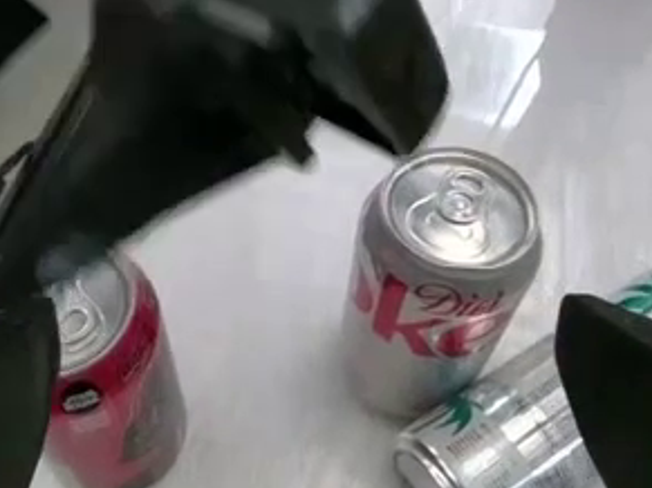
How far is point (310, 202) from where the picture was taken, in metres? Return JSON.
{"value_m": 0.409}

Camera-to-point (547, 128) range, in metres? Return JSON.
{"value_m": 0.450}

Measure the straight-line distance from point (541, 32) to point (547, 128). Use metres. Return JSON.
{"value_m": 0.088}

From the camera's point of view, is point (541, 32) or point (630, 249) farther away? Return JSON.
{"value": "point (541, 32)"}

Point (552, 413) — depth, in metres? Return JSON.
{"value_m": 0.288}

